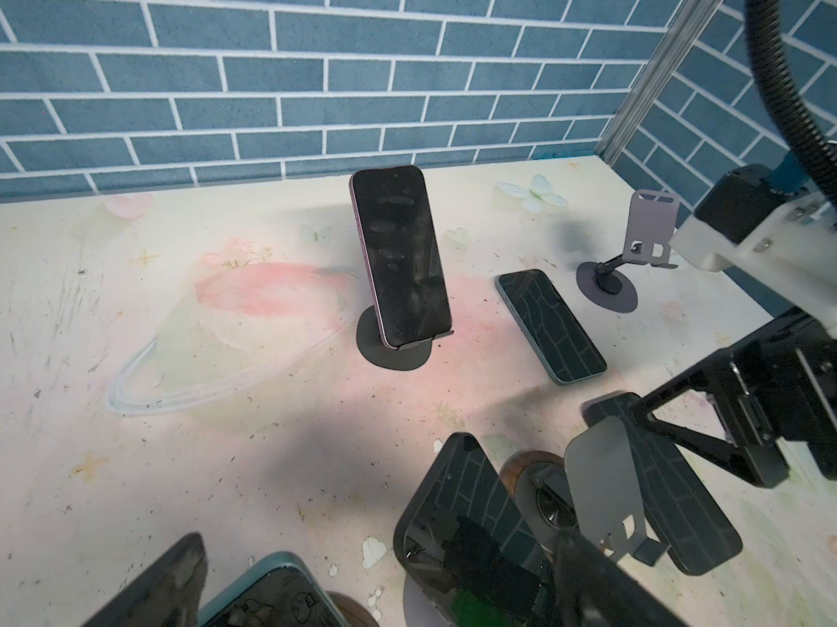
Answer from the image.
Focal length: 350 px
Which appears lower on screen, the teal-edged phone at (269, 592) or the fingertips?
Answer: the teal-edged phone at (269, 592)
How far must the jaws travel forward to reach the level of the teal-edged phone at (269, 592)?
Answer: approximately 2.0 cm
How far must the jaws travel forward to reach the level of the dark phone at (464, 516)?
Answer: approximately 6.3 cm
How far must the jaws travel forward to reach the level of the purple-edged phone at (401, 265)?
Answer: approximately 24.7 cm
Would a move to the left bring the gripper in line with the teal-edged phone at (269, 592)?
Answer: yep
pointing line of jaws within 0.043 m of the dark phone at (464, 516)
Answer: nope
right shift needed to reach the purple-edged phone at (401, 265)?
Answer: yep
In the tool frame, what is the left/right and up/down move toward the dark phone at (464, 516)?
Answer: 4.7 cm to the right, then 6.9 cm down
